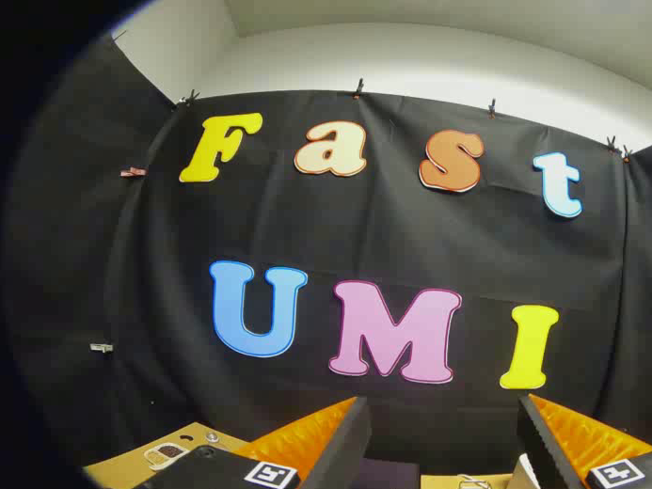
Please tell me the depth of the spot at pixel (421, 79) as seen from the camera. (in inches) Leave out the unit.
45.7

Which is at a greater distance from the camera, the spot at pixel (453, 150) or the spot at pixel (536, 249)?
spot at pixel (453, 150)

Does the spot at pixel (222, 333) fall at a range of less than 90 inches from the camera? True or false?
True.

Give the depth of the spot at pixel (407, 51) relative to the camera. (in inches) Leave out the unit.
49.8

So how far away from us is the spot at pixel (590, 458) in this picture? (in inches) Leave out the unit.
1.8

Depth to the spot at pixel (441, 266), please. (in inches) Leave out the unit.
32.9

